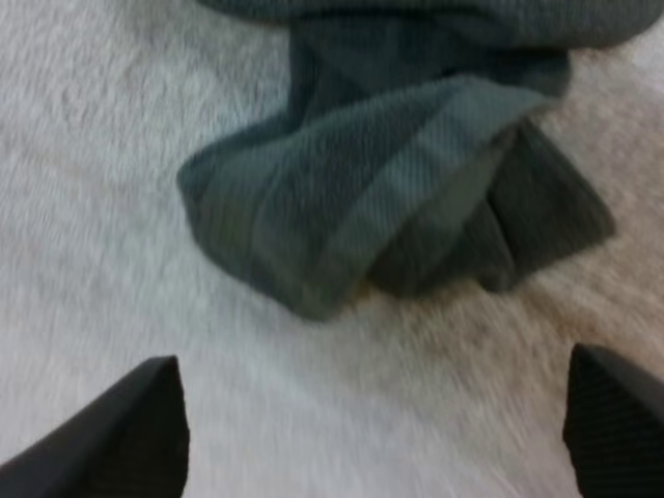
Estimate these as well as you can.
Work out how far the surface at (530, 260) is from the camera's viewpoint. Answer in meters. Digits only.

0.293

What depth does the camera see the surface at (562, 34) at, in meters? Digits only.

0.290

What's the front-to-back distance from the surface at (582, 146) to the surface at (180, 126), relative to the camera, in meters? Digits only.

0.048

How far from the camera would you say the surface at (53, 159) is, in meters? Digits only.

0.347

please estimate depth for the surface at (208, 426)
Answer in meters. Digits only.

0.331

